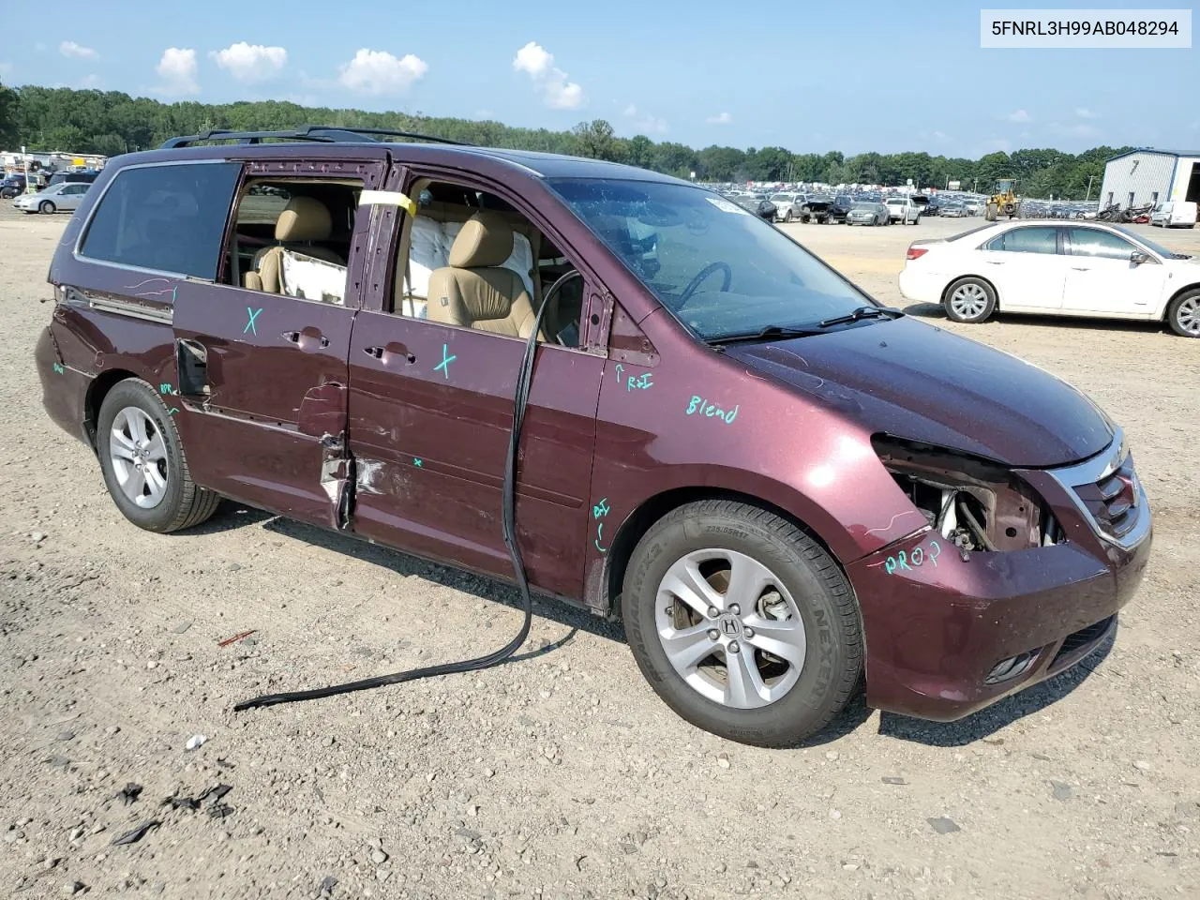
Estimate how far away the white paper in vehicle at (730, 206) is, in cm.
459.8
